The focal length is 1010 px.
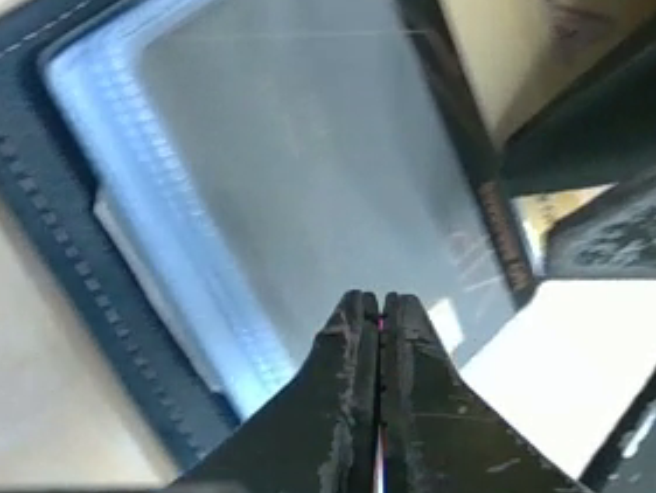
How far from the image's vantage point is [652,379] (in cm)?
26.0

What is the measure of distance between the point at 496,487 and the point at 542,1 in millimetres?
132

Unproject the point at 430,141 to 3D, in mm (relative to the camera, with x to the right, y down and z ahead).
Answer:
(19, -19, 183)

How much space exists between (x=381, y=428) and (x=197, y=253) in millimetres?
67

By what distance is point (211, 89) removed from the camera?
15.4cm

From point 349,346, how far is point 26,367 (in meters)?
0.055

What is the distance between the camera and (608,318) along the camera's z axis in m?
0.243

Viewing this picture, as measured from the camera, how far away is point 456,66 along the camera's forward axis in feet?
0.598

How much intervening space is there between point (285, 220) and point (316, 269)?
0.011 meters

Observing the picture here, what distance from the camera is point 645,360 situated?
0.257 meters

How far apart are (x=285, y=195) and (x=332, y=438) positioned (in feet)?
0.256

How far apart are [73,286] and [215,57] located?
0.131ft

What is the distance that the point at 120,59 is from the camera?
144 mm

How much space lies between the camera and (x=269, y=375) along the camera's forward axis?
0.558ft

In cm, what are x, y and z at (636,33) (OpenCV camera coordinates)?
(5.6, -3.9, 17.9)

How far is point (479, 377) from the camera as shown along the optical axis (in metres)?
0.216

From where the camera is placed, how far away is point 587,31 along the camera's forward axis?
7.83 inches

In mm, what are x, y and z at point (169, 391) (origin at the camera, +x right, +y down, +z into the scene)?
(-25, 22, 161)
